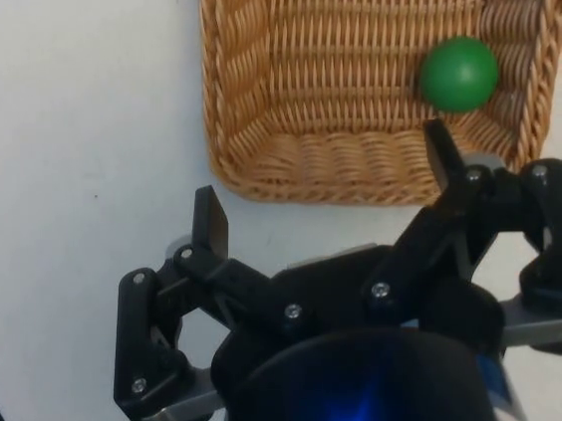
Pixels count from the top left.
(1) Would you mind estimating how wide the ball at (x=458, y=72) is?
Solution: about 0.042 metres
